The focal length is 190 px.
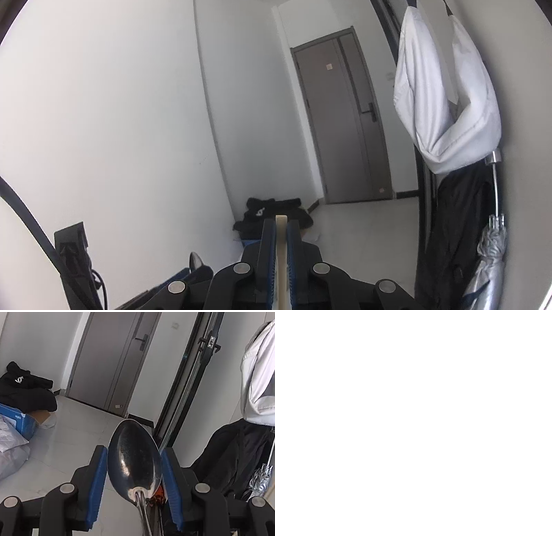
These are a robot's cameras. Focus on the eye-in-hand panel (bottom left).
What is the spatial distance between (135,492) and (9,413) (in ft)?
3.83

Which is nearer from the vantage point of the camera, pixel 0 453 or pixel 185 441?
pixel 0 453

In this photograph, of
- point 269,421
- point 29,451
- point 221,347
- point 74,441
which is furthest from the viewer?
point 74,441

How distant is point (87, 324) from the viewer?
6.732 ft

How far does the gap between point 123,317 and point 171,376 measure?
942mm

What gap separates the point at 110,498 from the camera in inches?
41.27

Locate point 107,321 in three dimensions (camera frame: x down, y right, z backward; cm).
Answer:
(-123.8, -36.0, -206.6)

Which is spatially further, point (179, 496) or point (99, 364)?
point (99, 364)

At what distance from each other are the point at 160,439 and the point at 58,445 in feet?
3.60

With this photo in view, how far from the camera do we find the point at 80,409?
2182mm

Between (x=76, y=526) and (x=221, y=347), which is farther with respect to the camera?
(x=221, y=347)

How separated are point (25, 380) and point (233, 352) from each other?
118.2cm

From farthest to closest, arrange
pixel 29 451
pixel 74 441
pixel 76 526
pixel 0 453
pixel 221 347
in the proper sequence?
pixel 74 441
pixel 29 451
pixel 221 347
pixel 0 453
pixel 76 526

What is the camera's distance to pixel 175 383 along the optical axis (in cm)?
204.1

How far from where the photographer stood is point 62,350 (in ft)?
6.23

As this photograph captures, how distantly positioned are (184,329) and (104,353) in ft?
3.41

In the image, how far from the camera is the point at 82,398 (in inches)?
94.42

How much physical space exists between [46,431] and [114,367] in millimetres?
1211

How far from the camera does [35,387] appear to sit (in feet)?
3.65

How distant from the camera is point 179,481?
8.6 cm

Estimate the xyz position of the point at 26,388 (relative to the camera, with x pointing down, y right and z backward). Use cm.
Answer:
(-20.2, -67.5, -100.2)

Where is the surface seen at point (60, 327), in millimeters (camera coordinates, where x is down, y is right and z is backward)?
(-930, -757, -1586)

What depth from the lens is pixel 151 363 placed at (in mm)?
2228
